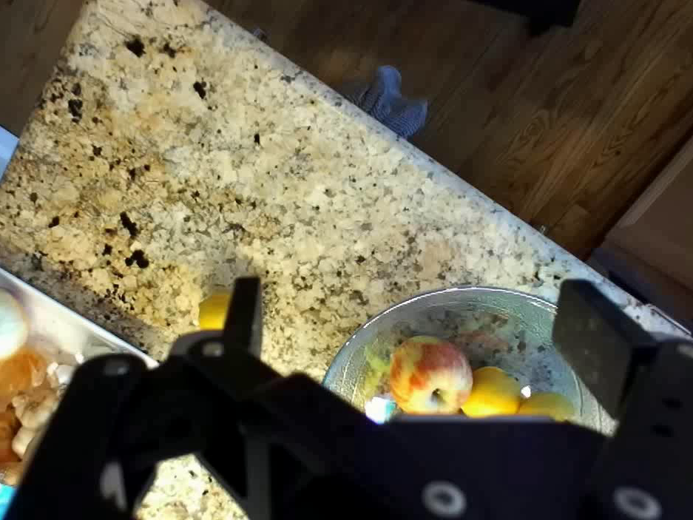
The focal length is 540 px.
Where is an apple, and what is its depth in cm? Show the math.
Pixel: (430, 369)
Edges: (390, 375), (471, 375)
Apparent size = 471 - 390 = 81 px
Real size ≈ 7.9 cm
Depth = focal length × real size / apparent size = 540 × 7.9 / 81 = 52.7 cm
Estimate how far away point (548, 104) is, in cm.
142.2
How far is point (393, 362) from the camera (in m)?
0.549
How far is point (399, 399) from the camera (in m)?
0.535
